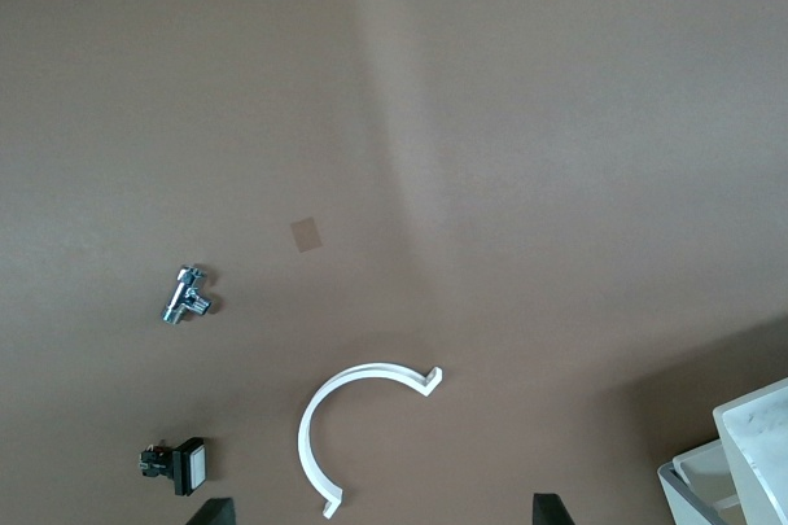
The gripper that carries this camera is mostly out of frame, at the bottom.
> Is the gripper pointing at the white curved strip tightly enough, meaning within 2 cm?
no
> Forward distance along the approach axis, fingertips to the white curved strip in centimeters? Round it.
35 cm
